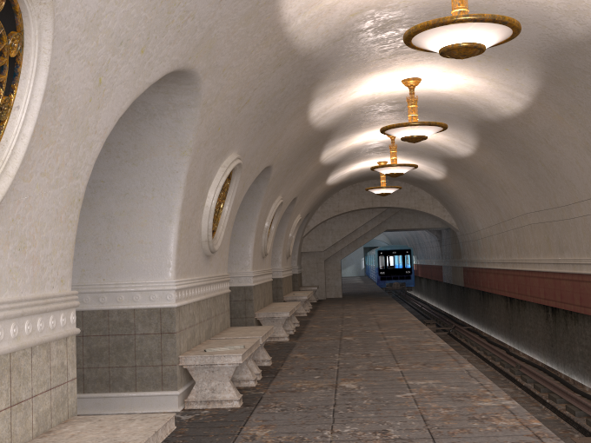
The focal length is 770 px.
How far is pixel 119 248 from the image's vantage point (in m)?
7.40

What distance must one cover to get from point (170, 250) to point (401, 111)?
25.1ft

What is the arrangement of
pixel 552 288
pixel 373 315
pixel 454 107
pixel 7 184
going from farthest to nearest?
pixel 373 315
pixel 552 288
pixel 454 107
pixel 7 184

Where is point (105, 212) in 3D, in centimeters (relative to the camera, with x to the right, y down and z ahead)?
(-180, -9, 737)

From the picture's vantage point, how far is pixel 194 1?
5.04 metres

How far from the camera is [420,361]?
10.0 m

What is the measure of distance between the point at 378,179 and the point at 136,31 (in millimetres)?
21524

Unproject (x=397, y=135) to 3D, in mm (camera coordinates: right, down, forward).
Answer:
(1517, -1272, 11391)

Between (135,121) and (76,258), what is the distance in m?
1.55

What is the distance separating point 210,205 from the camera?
27.7ft

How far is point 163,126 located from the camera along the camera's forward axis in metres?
6.83

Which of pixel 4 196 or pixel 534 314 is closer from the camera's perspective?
pixel 4 196

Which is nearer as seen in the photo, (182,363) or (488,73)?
(182,363)

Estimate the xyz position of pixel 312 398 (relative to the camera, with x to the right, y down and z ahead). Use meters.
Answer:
(0.17, 1.75, 7.67)

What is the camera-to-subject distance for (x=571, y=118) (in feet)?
34.2

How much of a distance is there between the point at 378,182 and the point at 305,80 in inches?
659

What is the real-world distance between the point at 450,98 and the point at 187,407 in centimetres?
736

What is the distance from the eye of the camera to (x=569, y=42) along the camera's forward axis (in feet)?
27.4

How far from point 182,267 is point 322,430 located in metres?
2.36

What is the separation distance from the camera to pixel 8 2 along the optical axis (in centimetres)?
333

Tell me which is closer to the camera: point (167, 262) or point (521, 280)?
point (167, 262)

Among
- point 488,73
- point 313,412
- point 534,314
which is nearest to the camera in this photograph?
point 313,412

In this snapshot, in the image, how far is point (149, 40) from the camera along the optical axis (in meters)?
4.81
